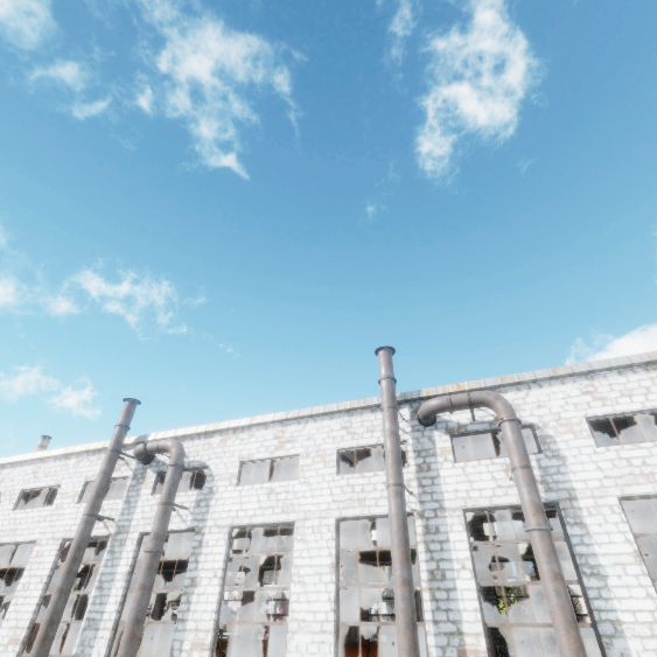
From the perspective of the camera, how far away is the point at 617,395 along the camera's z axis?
1217cm

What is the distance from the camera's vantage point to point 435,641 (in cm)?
1040

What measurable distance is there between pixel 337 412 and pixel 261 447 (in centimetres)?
372

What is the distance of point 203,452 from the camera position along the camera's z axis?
57.2 ft

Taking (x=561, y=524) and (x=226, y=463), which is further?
(x=226, y=463)

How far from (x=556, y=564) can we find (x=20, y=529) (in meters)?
23.5

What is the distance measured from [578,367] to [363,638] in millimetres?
24960

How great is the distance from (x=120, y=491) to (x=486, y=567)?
26.1 m

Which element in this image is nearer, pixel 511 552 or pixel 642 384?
pixel 642 384

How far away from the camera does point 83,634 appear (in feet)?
47.9

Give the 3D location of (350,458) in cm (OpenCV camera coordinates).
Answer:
(121, 677, 1914)

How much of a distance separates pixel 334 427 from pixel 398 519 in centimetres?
490

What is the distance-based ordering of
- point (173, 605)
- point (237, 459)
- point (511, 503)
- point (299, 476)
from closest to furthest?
1. point (511, 503)
2. point (299, 476)
3. point (237, 459)
4. point (173, 605)

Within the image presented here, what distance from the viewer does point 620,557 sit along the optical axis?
32.4 ft

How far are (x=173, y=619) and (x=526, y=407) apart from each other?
84417mm

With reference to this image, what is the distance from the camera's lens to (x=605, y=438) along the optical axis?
18.2 meters

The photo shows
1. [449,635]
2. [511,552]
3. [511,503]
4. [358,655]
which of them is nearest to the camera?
[449,635]

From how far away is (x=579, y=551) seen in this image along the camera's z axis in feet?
33.7

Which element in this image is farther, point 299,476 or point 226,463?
point 226,463

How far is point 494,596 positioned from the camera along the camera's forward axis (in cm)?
2420

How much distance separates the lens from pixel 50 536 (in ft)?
59.1

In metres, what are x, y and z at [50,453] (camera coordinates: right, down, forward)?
(-15.09, 6.91, 21.03)

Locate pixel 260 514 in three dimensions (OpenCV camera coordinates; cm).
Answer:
(-260, 734, 1464)
